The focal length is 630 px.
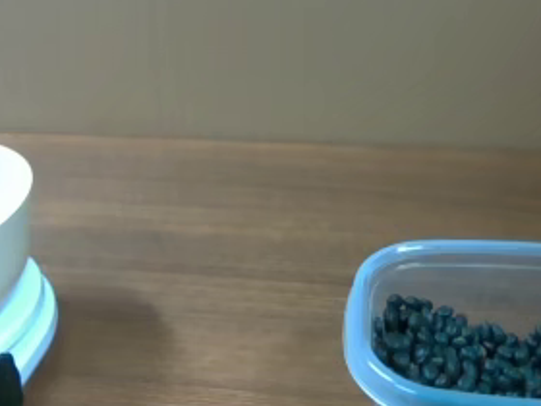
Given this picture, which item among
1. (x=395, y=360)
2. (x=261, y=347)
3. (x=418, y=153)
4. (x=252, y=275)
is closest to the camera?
(x=395, y=360)

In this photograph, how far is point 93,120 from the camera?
26.06 inches

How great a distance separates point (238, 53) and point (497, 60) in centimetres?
24.5

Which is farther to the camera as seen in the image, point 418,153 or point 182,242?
point 418,153

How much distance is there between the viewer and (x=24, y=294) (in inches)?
14.36

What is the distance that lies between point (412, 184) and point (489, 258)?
225 mm

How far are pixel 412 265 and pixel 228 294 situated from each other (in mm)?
142

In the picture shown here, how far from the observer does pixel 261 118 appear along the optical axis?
63.0 cm

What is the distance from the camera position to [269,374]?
359mm

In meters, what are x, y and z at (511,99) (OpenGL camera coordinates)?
(0.231, 0.099, -0.579)

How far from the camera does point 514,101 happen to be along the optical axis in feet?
1.899

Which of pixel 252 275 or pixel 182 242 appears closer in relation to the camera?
pixel 252 275

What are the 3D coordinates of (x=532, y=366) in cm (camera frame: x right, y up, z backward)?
(13.1, -8.1, -30.5)

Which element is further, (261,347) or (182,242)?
(182,242)

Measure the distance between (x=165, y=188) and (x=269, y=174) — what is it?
0.306 ft

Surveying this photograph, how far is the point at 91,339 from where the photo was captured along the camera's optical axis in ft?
1.285

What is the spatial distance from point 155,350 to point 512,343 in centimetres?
20.2

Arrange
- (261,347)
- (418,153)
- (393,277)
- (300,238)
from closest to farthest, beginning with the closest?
(393,277)
(261,347)
(300,238)
(418,153)

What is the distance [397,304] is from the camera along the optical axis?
1.056 feet

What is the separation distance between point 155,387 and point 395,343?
138mm

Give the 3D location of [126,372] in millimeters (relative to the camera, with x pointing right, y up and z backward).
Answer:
(-80, -94, -365)

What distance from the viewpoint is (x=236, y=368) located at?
363 millimetres

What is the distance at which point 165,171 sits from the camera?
1.925 ft
